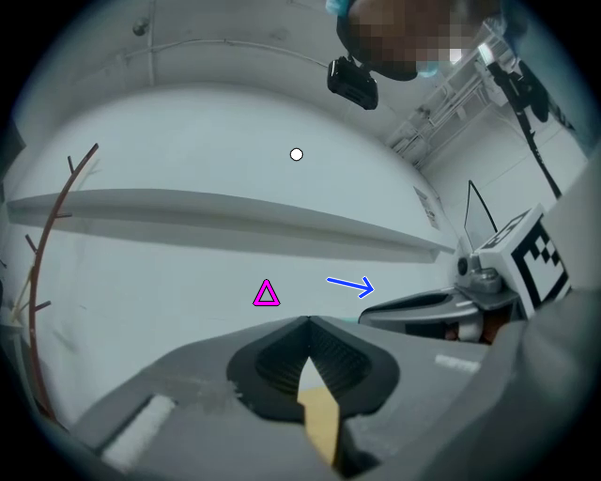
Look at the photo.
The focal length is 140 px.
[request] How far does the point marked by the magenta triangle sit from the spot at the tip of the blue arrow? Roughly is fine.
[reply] about 57 centimeters
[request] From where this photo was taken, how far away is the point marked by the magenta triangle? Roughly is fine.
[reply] about 53 centimeters
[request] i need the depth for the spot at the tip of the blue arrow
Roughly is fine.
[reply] about 73 centimeters
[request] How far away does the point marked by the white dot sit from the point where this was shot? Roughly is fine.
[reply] about 68 centimeters
